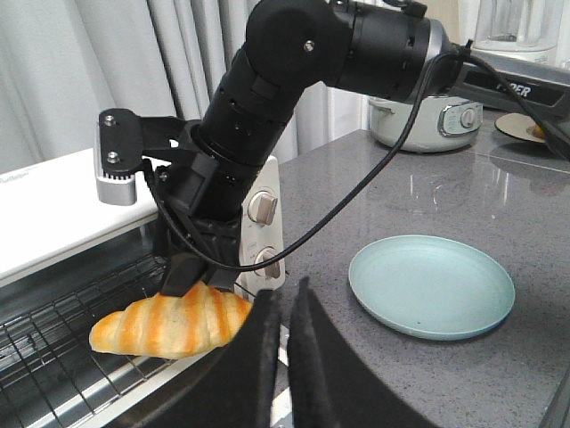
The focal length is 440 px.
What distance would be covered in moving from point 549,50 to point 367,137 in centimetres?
56.0

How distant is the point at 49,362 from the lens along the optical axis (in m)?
0.449

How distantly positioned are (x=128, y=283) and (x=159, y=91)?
0.336 m

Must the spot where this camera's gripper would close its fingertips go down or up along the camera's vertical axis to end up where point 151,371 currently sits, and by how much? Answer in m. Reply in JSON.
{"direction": "down", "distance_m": 0.138}

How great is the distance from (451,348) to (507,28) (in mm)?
1027

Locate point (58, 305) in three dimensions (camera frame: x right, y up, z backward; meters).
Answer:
(-0.266, -0.128, -0.519)

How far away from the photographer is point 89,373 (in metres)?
0.430

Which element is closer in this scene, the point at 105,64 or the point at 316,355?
the point at 316,355

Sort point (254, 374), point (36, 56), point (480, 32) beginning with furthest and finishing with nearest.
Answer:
1. point (480, 32)
2. point (36, 56)
3. point (254, 374)

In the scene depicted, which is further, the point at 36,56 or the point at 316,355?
the point at 36,56

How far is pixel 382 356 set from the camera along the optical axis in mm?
477

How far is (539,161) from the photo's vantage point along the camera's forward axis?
882 millimetres

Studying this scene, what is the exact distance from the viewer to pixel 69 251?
345mm

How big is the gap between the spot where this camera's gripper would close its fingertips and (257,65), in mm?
193

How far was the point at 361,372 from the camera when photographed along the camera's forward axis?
0.249ft

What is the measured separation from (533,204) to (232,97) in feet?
2.084

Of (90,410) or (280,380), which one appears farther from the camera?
(90,410)

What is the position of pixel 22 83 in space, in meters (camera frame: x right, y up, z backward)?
(-0.364, 0.156, -0.614)

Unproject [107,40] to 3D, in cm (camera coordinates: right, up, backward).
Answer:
(-26.8, 23.4, -66.7)

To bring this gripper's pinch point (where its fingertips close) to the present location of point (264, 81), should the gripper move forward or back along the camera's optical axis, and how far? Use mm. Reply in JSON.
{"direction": "forward", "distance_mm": 164}

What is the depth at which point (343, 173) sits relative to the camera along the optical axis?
888mm

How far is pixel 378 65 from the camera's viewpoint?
0.891ft

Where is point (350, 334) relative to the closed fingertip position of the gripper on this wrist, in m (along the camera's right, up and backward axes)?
(0.075, -0.126, -0.390)

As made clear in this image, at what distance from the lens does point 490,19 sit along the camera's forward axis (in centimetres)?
121.0

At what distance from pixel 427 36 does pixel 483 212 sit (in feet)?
1.729

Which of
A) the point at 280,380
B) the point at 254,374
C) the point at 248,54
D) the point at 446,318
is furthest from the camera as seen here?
the point at 446,318

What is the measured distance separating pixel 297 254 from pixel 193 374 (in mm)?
252
